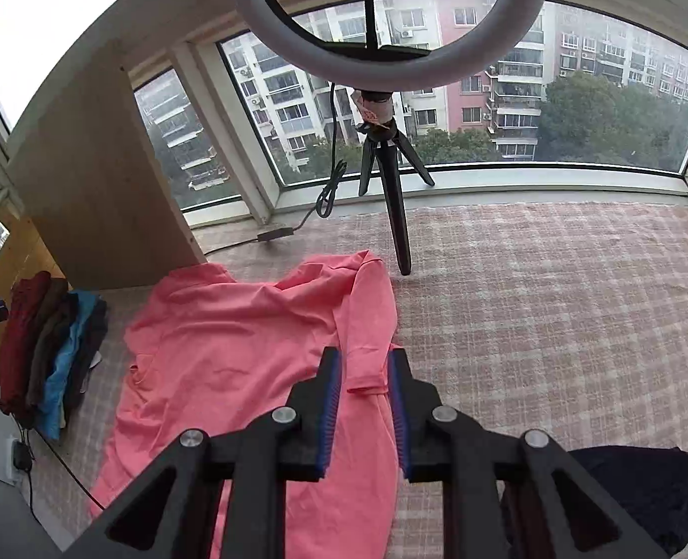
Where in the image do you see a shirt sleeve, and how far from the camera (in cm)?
[368,342], 31.2 cm

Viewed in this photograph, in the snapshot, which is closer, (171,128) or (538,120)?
(538,120)

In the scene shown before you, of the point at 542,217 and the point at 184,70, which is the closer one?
the point at 184,70

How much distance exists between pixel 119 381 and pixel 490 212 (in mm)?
655

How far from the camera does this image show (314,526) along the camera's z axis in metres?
0.235

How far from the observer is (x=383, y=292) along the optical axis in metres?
0.350

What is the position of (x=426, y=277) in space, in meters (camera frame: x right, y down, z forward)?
(0.102, -0.002, 0.375)

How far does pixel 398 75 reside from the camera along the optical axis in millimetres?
210

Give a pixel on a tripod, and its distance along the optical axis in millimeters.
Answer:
(388, 168), 313 millimeters

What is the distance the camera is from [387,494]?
242mm

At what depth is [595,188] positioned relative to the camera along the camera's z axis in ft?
1.252

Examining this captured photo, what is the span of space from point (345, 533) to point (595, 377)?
308 mm

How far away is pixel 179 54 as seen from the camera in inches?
10.91

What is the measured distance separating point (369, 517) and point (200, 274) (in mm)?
406

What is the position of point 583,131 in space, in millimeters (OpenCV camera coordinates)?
(386, -244, 347)

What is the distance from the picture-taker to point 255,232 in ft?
1.678

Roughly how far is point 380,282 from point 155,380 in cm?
35.6

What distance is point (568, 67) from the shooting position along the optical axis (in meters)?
0.273
